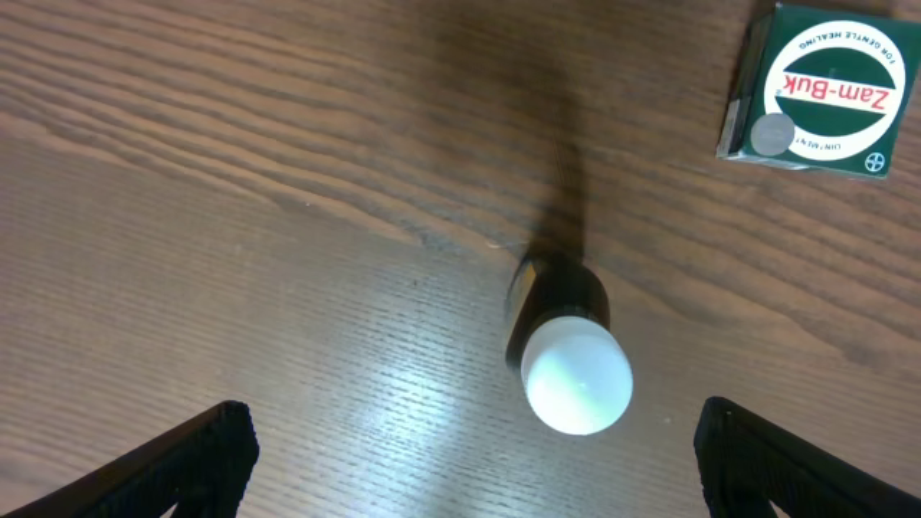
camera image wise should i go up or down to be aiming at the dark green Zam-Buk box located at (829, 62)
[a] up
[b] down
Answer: a
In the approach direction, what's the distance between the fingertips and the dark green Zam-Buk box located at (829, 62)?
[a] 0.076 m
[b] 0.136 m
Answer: b
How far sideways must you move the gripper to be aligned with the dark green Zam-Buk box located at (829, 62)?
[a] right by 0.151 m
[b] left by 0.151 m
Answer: a
